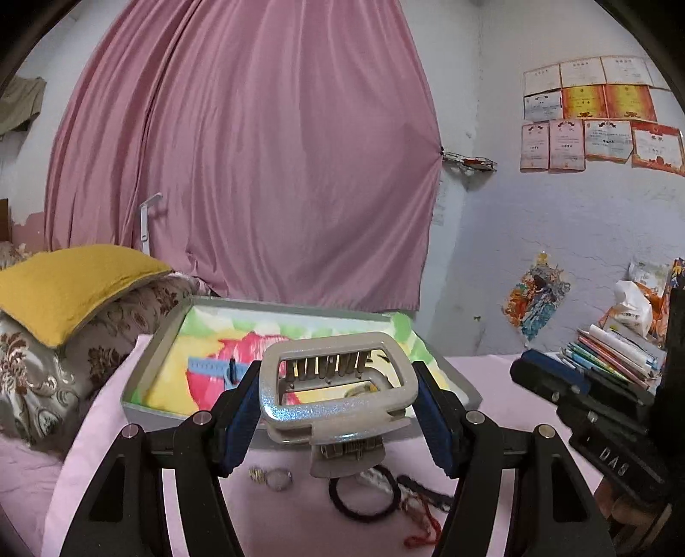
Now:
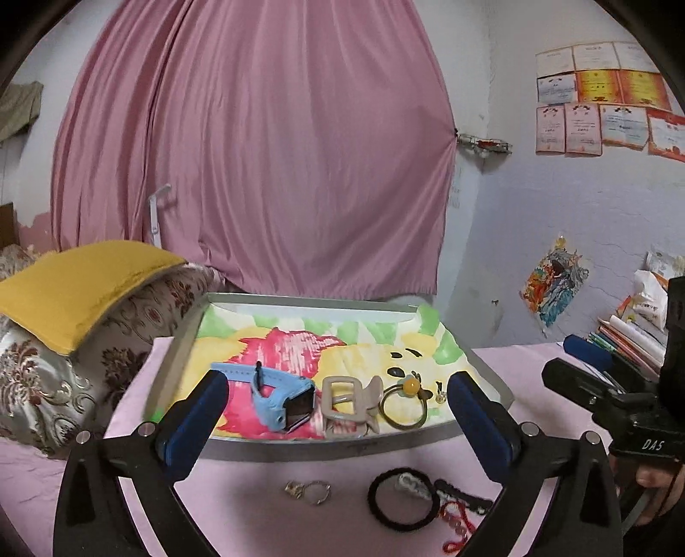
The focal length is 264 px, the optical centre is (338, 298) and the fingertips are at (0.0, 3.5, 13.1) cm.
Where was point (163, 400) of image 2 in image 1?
[141, 388]
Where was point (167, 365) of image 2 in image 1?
[147, 358]
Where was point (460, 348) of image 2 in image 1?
[431, 354]
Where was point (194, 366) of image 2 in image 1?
[173, 361]
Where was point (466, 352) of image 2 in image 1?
[437, 359]
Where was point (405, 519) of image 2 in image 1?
[365, 510]
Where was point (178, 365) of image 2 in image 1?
[158, 359]
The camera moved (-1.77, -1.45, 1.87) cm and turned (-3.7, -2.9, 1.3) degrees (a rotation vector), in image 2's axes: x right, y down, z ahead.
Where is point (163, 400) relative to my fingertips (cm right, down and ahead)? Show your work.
In image 1: (141, 388)
Lens distortion: large, but it has little effect on this depth
With the camera's turn undone = (141, 388) rotated by (3.7, 2.9, -1.3) degrees = (166, 371)
Shift in y = 371 - 400 = -29 px
Pixels from centre = 371 - 298 = 73 px
Depth = (focal length * move down - pixels from centre * move ahead) / shift = (264 * (-1.45) - 73 * 1.87) / (-29) = (-382.8 - 136.51) / (-29) = -519.31 / (-29) = 17.9 cm
Right of the camera ≈ -15.2 cm
Down from the camera ≈ 8.8 cm
From the fingertips = (right, down, depth) - fingertips = (-15.2, 8.8, 17.9) - (0.0, 3.5, 13.1) = (-15.2, 5.3, 4.8) cm
Is that point where the fingertips would close? no
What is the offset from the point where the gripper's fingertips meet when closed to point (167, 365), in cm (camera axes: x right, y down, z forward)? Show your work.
In image 1: (147, 358)
Lens distortion: large, but it has little effect on this depth
With the camera's turn undone = (147, 358) rotated by (3.7, 2.9, -1.3) degrees = (170, 343)
Shift in y = 343 - 365 = -22 px
Pixels from centre = 343 - 298 = 45 px
Depth = (focal length * move down - pixels from centre * move ahead) / shift = (264 * (-1.45) - 45 * 1.87) / (-22) = (-382.8 - 84.15) / (-22) = -466.95 / (-22) = 21.2 cm
Right of the camera ≈ -16.6 cm
Down from the camera ≈ 6.5 cm
From the fingertips = (right, down, depth) - fingertips = (-16.6, 6.5, 21.2) - (0.0, 3.5, 13.1) = (-16.6, 3.0, 8.1) cm
Is that point where the fingertips would close? no
